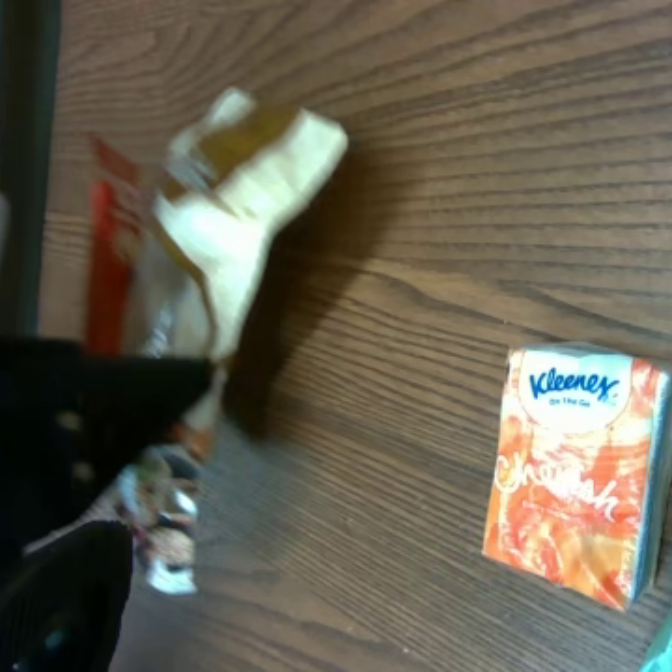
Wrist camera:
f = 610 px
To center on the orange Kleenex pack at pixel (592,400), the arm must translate right.
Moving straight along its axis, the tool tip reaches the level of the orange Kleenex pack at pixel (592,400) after 8.4 centimeters.
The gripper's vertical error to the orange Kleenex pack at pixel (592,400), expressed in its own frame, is 2.2 centimeters down.
